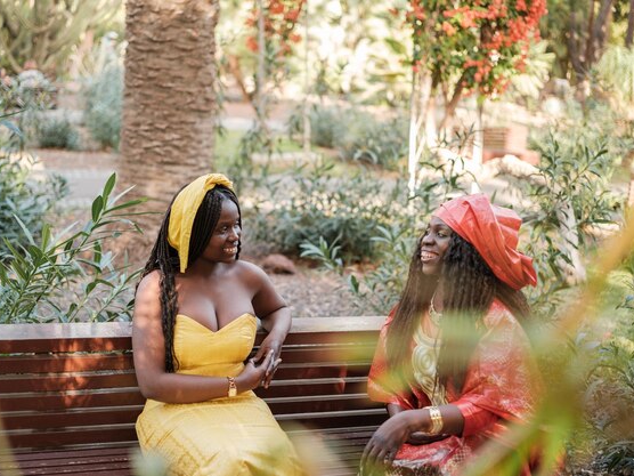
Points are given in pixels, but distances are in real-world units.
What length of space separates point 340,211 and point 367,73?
51.3ft

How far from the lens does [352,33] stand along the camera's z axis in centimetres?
2774

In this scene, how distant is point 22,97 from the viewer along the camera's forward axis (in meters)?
8.45

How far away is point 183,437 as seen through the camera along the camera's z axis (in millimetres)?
3067

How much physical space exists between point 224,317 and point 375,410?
2.73 feet

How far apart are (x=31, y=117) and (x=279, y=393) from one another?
890 centimetres

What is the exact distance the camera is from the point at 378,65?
74.8ft

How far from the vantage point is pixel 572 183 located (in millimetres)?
4603

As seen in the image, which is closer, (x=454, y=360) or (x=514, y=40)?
(x=454, y=360)

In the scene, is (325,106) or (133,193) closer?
(133,193)

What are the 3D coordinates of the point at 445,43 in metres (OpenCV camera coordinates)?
(1.21, -1.82, 9.32)

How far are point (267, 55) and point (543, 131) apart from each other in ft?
15.9

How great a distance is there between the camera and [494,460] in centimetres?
76

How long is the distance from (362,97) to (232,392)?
20.2 metres

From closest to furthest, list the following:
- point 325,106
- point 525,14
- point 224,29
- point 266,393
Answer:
point 266,393 < point 525,14 < point 325,106 < point 224,29

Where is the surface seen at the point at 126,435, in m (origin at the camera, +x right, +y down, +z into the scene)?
(-0.67, 0.69, 3.45)

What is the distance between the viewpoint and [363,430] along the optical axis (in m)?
3.78

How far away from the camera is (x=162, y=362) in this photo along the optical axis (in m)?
3.17

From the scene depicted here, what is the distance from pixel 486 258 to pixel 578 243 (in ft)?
5.83

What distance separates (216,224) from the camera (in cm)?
328

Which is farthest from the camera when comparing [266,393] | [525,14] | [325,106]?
[325,106]

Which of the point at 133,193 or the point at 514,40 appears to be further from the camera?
the point at 514,40

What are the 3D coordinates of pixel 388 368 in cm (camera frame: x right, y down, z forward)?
(24, 43, 329)
